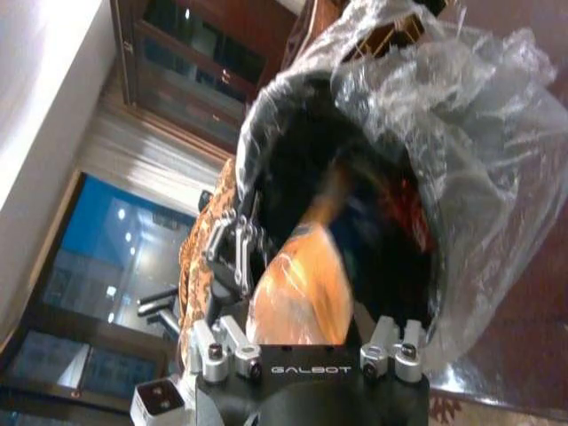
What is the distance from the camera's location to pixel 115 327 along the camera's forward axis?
316.1 centimetres

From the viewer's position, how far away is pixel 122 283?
3236mm

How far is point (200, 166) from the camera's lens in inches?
143.14

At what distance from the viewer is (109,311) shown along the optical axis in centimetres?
316.9

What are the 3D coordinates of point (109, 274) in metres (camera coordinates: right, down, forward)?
(-1.972, 0.475, 3.210)

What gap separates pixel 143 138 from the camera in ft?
11.269

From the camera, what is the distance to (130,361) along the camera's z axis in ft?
10.293

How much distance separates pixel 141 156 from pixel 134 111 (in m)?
0.400

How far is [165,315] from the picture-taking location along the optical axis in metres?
2.407

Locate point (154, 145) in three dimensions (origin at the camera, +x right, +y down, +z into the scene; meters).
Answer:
(-1.584, -0.661, 3.476)

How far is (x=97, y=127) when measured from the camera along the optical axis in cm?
326.3

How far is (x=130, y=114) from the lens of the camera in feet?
11.168

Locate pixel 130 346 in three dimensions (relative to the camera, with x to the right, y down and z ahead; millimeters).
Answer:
(-1725, 1067, 3174)
